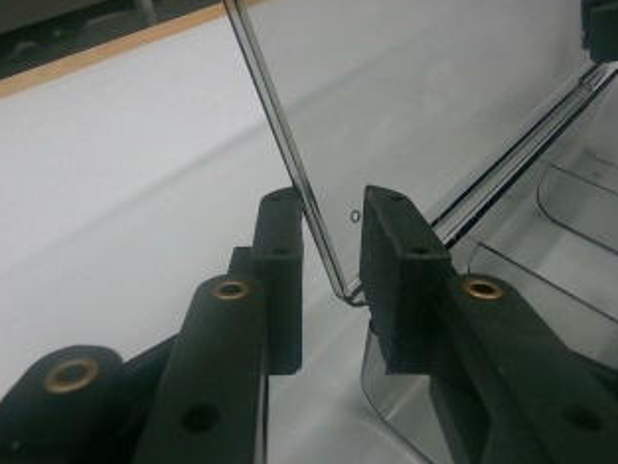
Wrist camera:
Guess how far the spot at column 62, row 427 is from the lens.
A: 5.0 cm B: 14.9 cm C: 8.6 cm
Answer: A: 5.0 cm
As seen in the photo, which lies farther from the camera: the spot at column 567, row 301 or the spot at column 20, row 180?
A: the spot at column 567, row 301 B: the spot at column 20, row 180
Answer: B: the spot at column 20, row 180
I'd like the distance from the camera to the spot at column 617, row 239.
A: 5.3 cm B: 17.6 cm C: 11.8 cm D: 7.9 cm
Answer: B: 17.6 cm
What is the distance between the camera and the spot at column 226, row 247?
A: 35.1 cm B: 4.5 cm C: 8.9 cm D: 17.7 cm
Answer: D: 17.7 cm
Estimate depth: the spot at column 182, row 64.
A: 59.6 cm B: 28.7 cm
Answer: B: 28.7 cm
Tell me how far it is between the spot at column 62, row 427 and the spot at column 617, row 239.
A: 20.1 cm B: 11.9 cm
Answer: A: 20.1 cm
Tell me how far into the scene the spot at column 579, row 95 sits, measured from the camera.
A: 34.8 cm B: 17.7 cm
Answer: B: 17.7 cm
